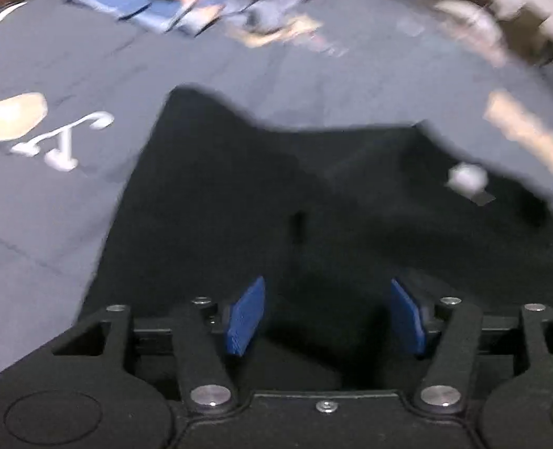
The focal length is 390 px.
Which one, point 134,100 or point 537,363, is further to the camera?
point 134,100

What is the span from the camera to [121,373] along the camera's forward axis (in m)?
0.070

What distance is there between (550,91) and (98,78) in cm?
117.5

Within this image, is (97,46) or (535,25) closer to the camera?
(97,46)

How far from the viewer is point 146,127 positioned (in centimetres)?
27.9

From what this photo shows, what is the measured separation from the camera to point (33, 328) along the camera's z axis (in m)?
0.161

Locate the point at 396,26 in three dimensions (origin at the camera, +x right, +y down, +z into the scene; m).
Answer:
(0.248, -0.418, 0.728)

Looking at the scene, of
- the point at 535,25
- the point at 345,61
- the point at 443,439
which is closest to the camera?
the point at 443,439

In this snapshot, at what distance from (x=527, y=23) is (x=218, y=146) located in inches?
58.88

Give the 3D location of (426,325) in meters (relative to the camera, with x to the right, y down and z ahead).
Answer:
(0.040, 0.028, 0.098)

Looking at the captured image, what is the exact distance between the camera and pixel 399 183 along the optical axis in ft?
0.988

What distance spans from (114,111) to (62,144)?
0.182 feet

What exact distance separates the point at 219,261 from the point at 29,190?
5.24 inches

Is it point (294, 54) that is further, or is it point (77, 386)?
point (294, 54)

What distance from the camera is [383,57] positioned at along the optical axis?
1.840ft

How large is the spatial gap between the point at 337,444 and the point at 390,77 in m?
0.539

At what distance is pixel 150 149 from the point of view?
0.210 m

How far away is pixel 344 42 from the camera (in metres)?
0.555

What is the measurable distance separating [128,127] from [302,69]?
0.240 m

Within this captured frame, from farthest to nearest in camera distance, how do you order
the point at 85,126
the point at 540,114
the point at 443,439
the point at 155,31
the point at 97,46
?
the point at 540,114, the point at 155,31, the point at 97,46, the point at 85,126, the point at 443,439

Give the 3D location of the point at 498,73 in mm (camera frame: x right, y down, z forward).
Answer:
(536, -364, 794)

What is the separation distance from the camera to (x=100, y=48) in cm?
34.0

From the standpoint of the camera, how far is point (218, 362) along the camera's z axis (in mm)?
78
